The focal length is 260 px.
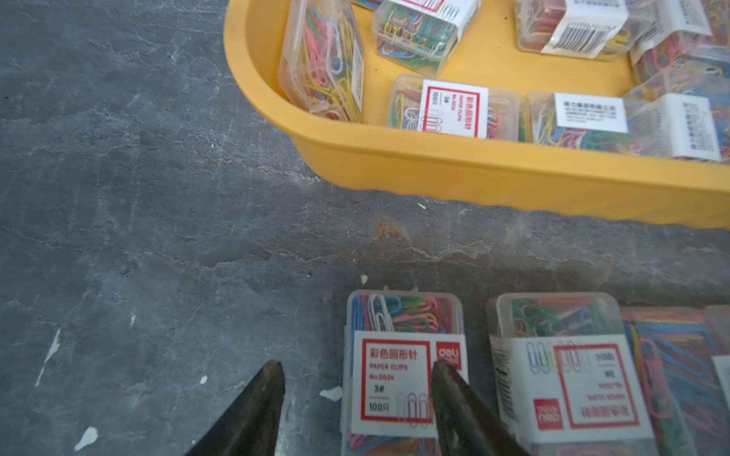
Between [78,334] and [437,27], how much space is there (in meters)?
0.255

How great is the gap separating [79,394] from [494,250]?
8.88 inches

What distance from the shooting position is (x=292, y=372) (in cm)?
12.9

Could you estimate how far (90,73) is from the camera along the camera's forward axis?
0.180 m

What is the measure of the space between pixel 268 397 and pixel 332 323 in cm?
5.7

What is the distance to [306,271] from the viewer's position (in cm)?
14.2

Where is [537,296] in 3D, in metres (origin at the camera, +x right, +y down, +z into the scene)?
(0.085, 0.031, 0.120)

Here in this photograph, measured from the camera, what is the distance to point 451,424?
78 mm

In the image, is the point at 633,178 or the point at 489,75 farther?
the point at 489,75

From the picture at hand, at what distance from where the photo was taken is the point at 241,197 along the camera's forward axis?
154mm

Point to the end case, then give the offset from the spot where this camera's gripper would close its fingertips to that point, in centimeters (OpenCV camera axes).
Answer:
(394, 347), offset (1.5, -0.3, 1.3)

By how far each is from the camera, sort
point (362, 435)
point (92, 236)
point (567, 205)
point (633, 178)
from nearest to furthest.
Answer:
point (633, 178), point (362, 435), point (567, 205), point (92, 236)

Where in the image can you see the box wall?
[474,173]

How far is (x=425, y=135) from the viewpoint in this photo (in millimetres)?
81

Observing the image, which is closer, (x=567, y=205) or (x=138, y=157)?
(x=567, y=205)

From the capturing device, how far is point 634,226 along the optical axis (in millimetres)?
149

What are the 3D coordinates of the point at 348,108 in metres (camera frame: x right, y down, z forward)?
(-0.005, -0.060, 0.139)

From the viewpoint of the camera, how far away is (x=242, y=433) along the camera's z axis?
64 millimetres

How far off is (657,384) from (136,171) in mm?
283
